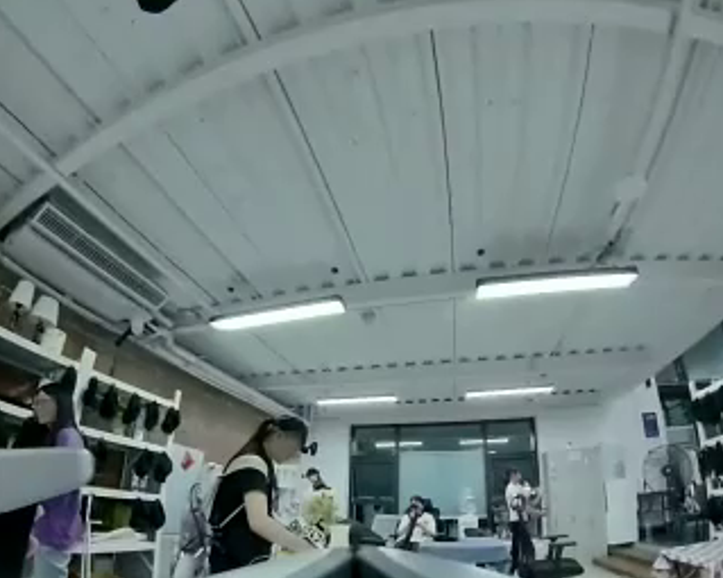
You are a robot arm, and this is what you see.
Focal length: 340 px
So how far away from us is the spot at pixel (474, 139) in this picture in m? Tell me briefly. Around 1.94 m.
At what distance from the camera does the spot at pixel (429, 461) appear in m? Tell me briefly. The depth is 4.52 m.
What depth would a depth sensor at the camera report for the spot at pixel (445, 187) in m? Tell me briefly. That's 2.24 m.
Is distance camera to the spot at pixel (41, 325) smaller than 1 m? nope
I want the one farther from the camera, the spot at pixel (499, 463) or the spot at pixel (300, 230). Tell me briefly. The spot at pixel (499, 463) is deeper.
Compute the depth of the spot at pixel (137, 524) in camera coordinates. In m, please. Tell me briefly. About 2.10 m from the camera.
